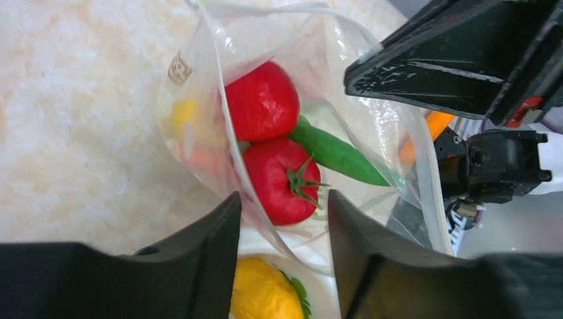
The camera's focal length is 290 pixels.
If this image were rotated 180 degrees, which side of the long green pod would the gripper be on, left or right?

right

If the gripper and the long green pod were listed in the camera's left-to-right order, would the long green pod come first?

no

